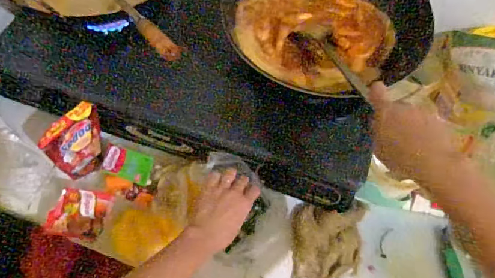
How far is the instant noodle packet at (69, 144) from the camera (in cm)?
68.3
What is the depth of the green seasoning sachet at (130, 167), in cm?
69.8
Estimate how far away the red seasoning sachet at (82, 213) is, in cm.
64.2
